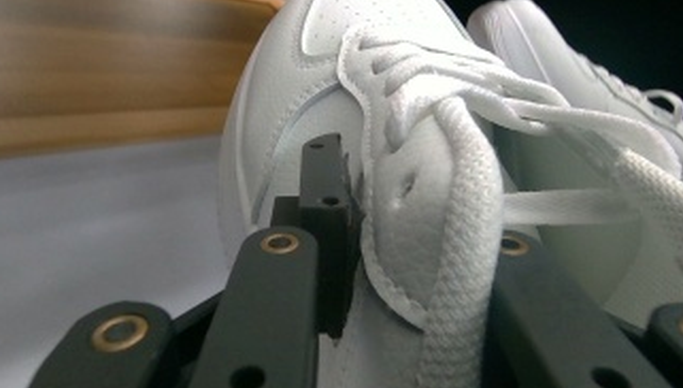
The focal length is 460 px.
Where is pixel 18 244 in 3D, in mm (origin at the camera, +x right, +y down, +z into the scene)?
(-147, 23, 208)

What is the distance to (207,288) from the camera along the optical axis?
244 millimetres

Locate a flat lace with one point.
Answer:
[571, 207]

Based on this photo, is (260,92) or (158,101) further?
(158,101)

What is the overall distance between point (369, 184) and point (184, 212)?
199mm

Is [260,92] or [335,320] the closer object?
[335,320]

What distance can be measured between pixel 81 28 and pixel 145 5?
90 millimetres

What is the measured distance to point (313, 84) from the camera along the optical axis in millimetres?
151

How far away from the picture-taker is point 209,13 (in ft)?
1.52

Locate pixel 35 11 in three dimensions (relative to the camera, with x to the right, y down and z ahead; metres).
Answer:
(-0.217, -0.129, 0.320)

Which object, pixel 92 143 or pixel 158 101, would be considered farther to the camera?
pixel 158 101

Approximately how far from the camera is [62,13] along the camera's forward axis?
33.6cm

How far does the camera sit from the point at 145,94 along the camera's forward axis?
0.32 metres

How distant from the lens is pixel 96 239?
0.23m

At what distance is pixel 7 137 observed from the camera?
23.4 centimetres

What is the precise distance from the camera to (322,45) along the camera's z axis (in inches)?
6.42

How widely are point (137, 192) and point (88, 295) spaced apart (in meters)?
0.07

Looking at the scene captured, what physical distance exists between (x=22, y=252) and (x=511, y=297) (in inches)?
8.61
